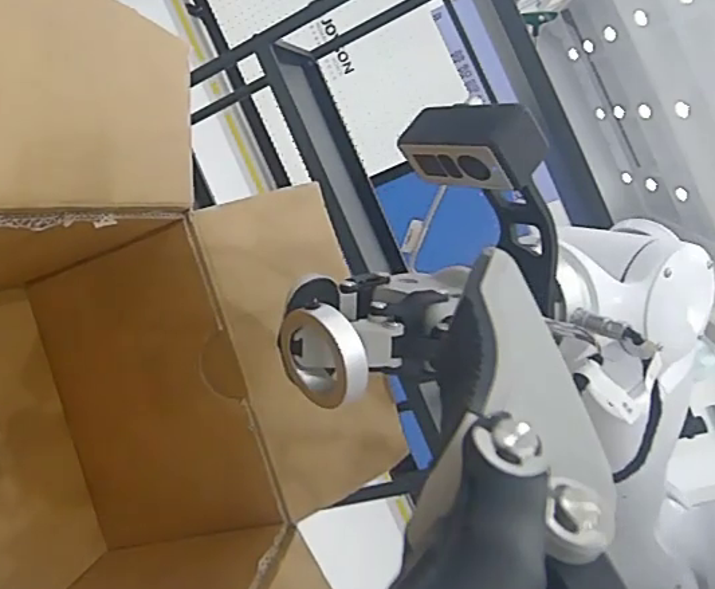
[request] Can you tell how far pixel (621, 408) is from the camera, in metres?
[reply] 0.399 metres from the camera.
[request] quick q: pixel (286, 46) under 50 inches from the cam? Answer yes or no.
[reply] Yes.
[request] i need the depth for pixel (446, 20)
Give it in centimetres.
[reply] 303.9 centimetres from the camera.
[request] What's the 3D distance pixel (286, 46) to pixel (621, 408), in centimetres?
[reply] roughly 88.0 centimetres
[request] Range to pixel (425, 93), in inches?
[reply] About 122.3 inches.
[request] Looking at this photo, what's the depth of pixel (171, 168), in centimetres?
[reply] I'd say 40.2 centimetres.
